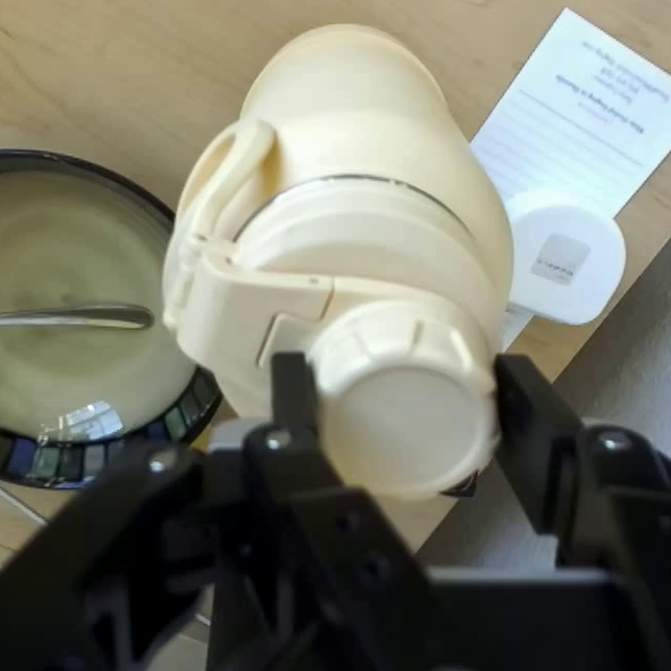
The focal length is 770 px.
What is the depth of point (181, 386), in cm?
44.3
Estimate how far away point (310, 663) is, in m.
0.083
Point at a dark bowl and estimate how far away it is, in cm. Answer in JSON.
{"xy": [37, 462], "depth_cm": 45.0}
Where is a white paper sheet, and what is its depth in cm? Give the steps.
Location: (593, 115)
Edges: (512, 84), (646, 177)
Apparent span = √((646 − 512)² + (177 − 84)²) = 163 px
Real span ≈ 9.1 cm
Distance = focal length × real span / apparent span = 770 × 9.1 / 163 = 43.0 cm
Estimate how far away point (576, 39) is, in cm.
38.5
